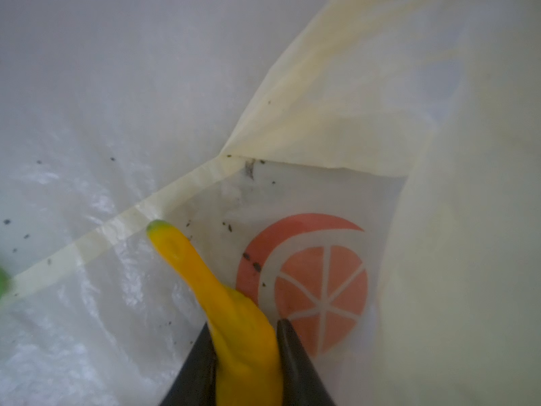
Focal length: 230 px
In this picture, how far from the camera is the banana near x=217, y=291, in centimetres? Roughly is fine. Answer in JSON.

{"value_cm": 8}

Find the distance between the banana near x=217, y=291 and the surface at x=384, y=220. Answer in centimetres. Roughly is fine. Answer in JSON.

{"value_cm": 8}

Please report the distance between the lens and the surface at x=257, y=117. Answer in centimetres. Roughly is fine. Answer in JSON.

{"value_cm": 9}

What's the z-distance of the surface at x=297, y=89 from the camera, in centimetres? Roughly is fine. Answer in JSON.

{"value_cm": 9}

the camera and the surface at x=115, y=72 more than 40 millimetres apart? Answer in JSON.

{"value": true}

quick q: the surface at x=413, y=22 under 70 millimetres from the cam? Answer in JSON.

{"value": false}

